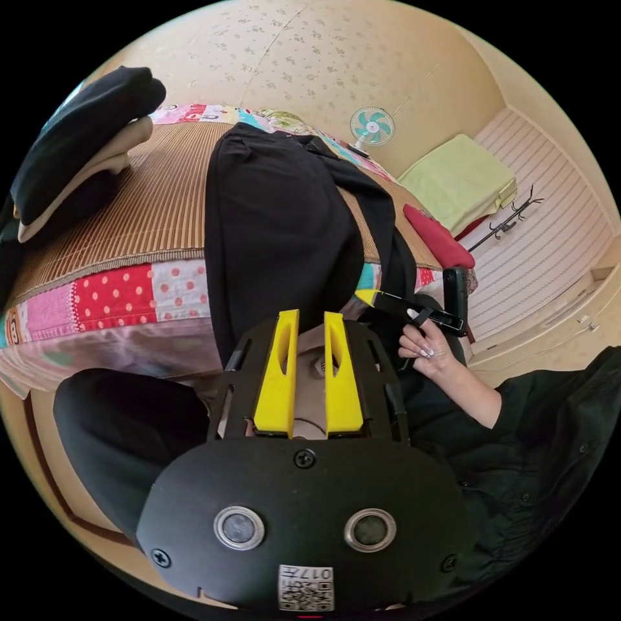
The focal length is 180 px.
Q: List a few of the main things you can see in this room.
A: Bed, black clothing, folded clothes, fan, coat rack, gripper
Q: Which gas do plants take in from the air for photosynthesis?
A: Carbon dioxide
Q: I need to know which is nearer the camera, pixel x=345, y=173 or pixel x=354, y=396.
A: Comparing pixel x=345, y=173 and pixel x=354, y=396, the smaller distance from the camera belongs to pixel x=354, y=396.
Q: Please give distance of pixel x=198, y=294 from the red pillow at x=440, y=239. Roughly is fine.
A: The real-world distance between pixel x=198, y=294 and the red pillow at x=440, y=239 is approximately 33 inches.
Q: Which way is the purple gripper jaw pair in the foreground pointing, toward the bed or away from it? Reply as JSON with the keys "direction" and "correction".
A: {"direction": "toward the bed", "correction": "The jaws are yellow, not purple."}
Q: How big is the depth gap between the red pillow at x=440, y=239 and pixel x=421, y=426? Roughly is fine.
A: The camera's distance to the red pillow at x=440, y=239 is greater than its distance to pixel x=421, y=426 by 13 inches.
Q: Can you tell how far the black pants at x=278, y=219 is from the camera? Roughly is fine.
A: By my estimate, the black pants at x=278, y=219 are 11 inches from the camera.
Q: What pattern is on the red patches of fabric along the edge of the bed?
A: Light polka dots
